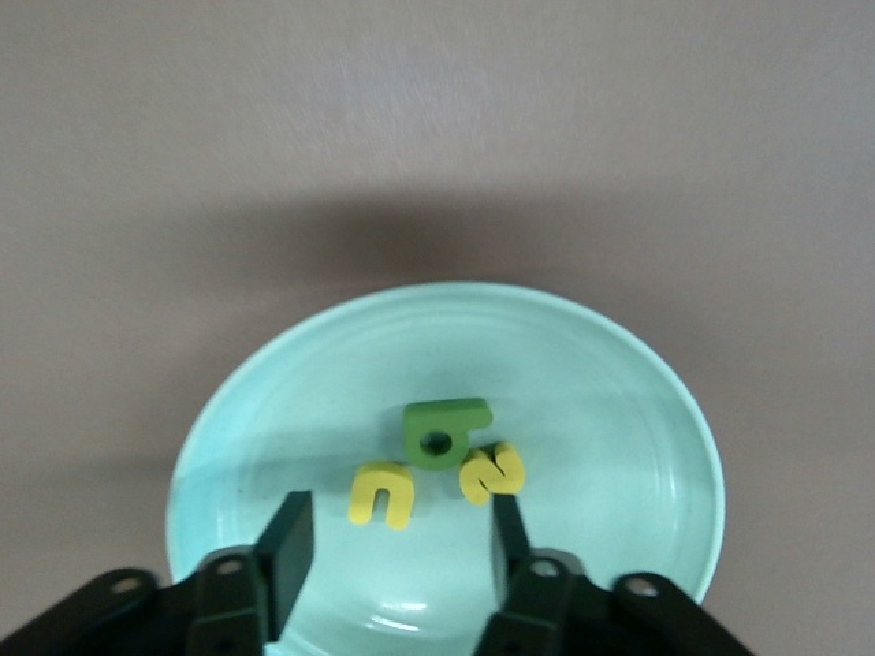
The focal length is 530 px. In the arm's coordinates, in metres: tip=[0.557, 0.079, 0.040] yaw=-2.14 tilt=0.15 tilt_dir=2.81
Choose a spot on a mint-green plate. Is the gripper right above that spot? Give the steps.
Mint-green plate: pixel (617, 369)
Spot straight below the gripper: (407, 465)
Offset right in the image ≈ 0.075 m
Offset up in the image ≈ 0.036 m
Image right, in the arm's axes = (cos(yaw), sin(yaw)) = (cos(-2.14), sin(-2.14)) = (-0.539, -0.842)
Image up, in the arm's axes = (-sin(yaw), cos(yaw)) = (0.842, -0.539)
Move = offset right * image right + offset up * image up = 0.075 * (-0.539, -0.842) + 0.036 * (0.842, -0.539) = (-0.010, -0.083) m
Goal = tip + move = (0.557, 0.079) + (-0.010, -0.083) = (0.547, -0.004) m
Distance to move = sqrt((-0.010)^2 + (-0.083)^2) = 0.084 m
Lined up (within 0.02 m)? 0.084 >= 0.02, so no
